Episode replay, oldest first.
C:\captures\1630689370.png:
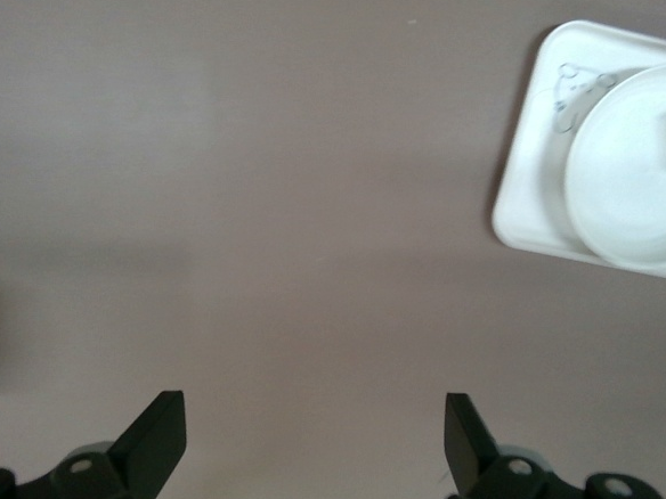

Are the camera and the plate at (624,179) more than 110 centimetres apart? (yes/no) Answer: No
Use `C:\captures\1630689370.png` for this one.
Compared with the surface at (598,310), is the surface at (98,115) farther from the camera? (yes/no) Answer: No
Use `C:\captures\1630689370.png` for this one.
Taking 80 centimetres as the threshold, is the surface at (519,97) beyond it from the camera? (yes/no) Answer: No
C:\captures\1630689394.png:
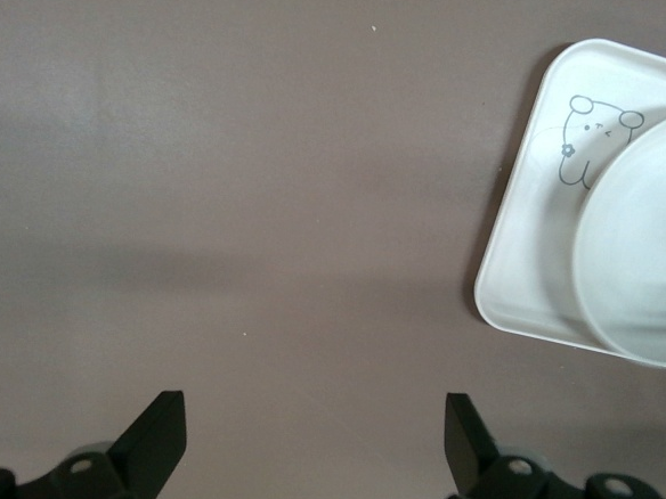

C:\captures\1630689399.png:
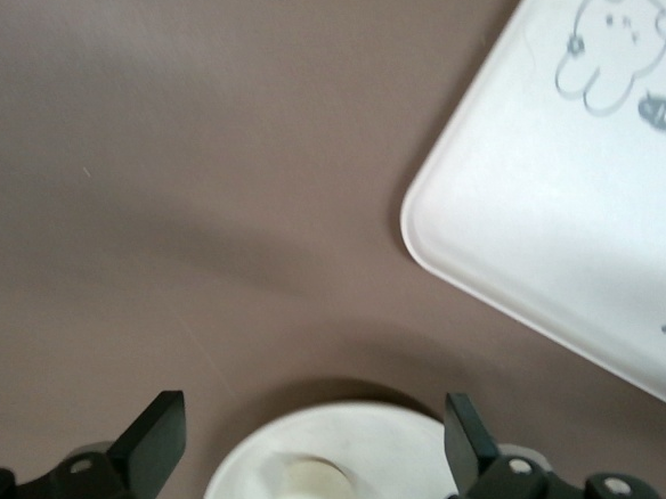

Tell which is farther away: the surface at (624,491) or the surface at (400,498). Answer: The surface at (400,498)
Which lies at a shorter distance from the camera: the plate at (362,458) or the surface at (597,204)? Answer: The surface at (597,204)
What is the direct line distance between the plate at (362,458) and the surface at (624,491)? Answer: 22.8 centimetres
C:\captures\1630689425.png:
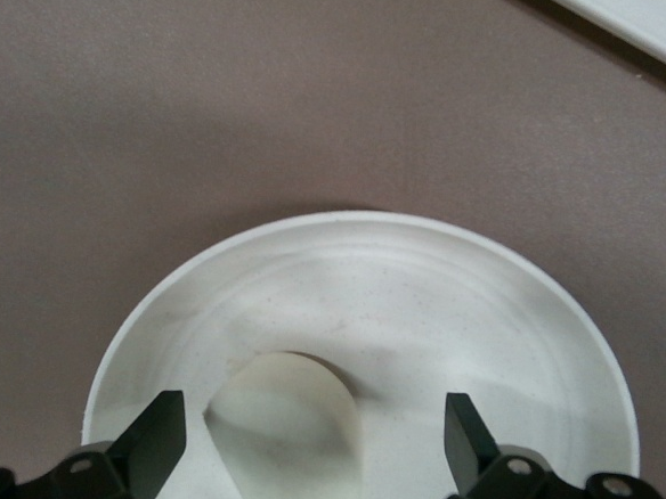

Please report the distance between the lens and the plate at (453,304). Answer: 16.3 centimetres
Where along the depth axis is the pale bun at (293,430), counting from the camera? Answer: 16.4 centimetres
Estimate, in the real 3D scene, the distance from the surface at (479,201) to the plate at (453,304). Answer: 4.0 centimetres
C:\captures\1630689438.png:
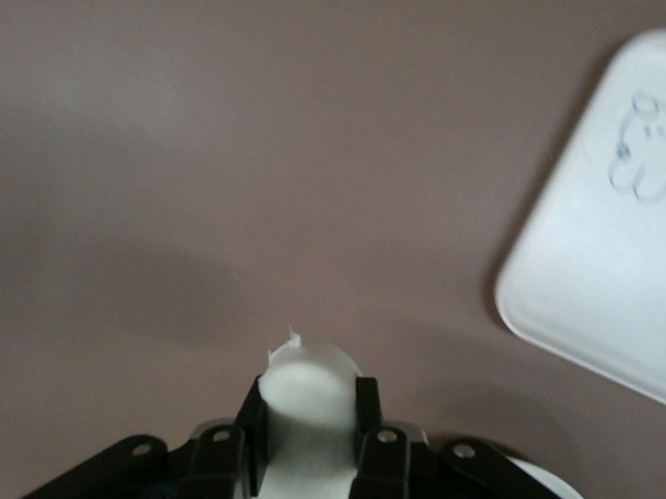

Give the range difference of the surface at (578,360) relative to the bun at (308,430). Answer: 17.7 centimetres
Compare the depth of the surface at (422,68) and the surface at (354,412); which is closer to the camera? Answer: The surface at (354,412)
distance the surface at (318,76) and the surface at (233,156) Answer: 7.9 centimetres
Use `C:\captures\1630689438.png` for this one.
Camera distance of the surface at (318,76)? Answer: 29.7 centimetres
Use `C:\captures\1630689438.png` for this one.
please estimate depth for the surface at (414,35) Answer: 29.3 centimetres
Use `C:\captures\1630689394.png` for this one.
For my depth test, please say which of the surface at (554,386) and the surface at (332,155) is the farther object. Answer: The surface at (554,386)
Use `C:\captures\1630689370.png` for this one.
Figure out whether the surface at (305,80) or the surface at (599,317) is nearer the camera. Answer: The surface at (305,80)
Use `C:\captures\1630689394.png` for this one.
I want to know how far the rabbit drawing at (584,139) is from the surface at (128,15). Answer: 33.5 centimetres
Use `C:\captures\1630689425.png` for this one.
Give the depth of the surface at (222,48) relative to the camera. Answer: 15.6 centimetres
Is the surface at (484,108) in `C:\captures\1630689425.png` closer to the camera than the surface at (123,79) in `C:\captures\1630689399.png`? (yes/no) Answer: Yes
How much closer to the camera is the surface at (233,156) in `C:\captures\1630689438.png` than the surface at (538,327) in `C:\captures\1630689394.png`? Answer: 5.3 centimetres
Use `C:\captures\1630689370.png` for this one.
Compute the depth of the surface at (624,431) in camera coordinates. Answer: 52.8 centimetres
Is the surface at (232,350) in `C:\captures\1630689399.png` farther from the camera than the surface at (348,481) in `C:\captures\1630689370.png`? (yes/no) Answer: No
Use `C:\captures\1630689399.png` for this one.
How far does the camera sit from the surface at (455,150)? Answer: 24.9 centimetres
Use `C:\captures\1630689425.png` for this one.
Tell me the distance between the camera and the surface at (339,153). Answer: 16.1 centimetres
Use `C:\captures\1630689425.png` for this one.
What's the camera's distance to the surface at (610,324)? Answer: 16.9 centimetres
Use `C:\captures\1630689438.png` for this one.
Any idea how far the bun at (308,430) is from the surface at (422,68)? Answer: 24.7 centimetres
